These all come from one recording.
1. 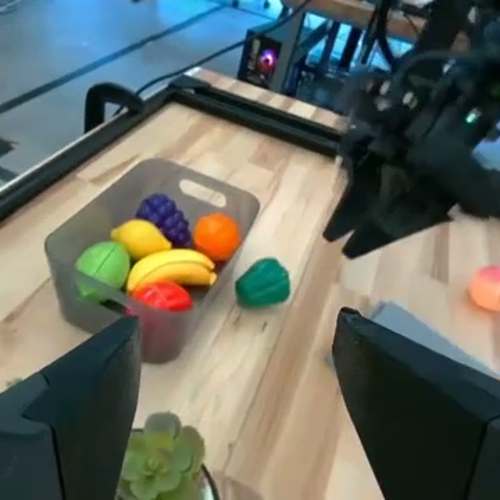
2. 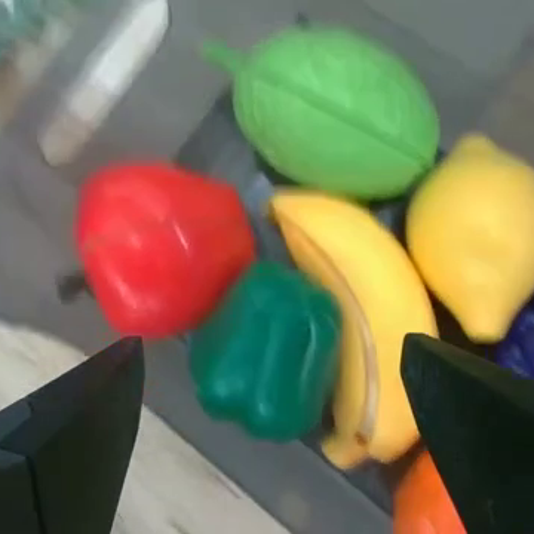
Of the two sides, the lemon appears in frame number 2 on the right.
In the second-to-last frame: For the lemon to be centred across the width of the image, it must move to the right.
